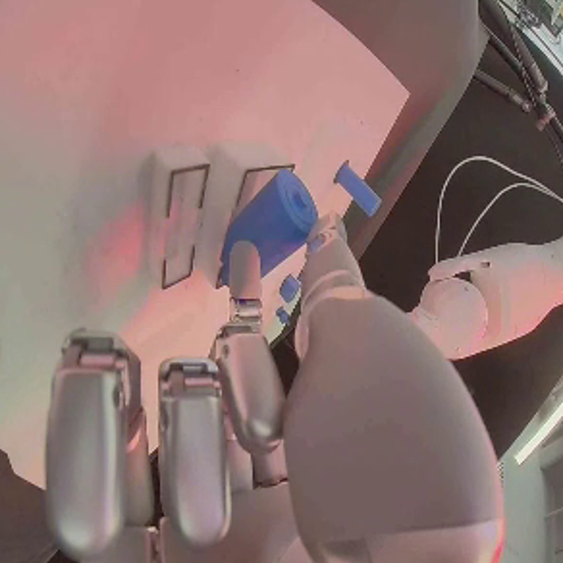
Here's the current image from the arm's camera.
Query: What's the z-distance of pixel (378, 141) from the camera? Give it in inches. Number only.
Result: 10
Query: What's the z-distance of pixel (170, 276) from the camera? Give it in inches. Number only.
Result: 5
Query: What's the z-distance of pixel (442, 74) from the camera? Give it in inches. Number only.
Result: 11
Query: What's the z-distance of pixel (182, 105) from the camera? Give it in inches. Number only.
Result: 3
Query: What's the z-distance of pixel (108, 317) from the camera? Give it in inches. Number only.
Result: 5
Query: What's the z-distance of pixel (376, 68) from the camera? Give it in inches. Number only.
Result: 7
